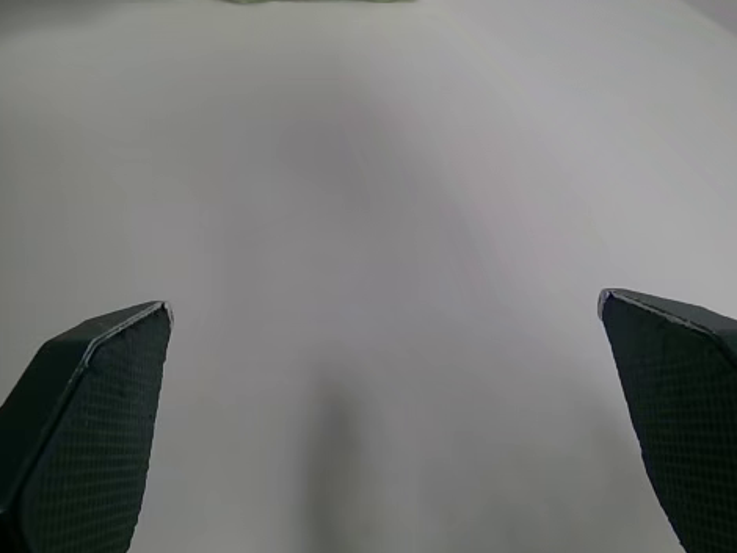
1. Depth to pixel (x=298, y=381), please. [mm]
182 mm
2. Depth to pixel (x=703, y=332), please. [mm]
77 mm
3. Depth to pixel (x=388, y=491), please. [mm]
164 mm
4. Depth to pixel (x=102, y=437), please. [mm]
70 mm
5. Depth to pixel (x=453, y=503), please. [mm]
161 mm
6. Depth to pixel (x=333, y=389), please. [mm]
182 mm
